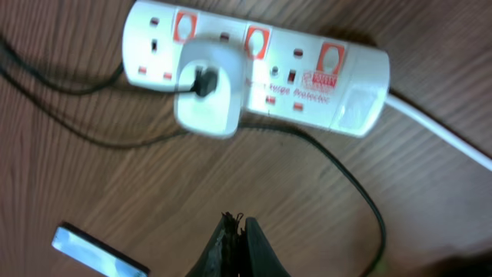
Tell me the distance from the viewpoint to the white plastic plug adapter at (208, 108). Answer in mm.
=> The depth is 177 millimetres.
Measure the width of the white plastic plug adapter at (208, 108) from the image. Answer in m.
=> Approximately 0.047 metres.
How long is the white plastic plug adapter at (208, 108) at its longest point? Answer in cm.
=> I'd guess 6.8 centimetres.
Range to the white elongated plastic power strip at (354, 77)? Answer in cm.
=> Approximately 18.3 centimetres.
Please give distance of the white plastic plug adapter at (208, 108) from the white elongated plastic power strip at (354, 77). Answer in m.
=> The distance is about 0.109 metres.
